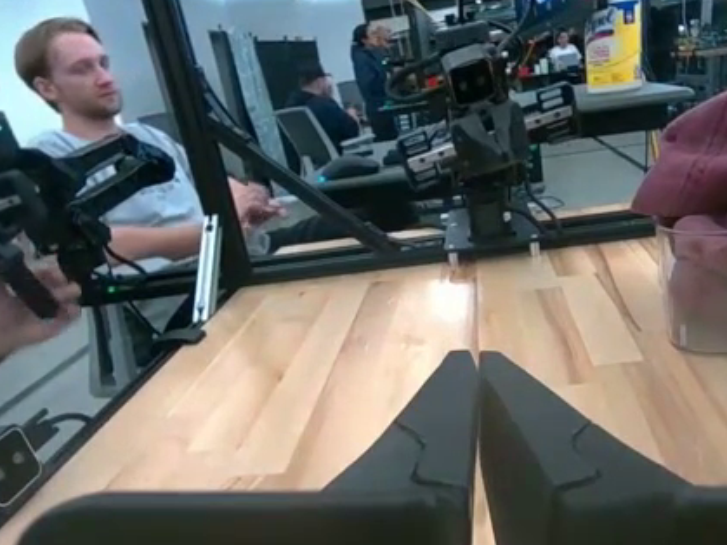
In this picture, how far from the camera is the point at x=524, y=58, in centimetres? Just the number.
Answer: 59.7
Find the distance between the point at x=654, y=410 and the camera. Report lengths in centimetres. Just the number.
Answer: 37.3
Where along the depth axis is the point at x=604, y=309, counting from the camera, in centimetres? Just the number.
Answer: 53.4
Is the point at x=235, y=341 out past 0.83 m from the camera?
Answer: no
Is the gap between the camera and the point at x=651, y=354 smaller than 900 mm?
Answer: yes
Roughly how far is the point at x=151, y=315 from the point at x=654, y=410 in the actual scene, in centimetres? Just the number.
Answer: 71.0
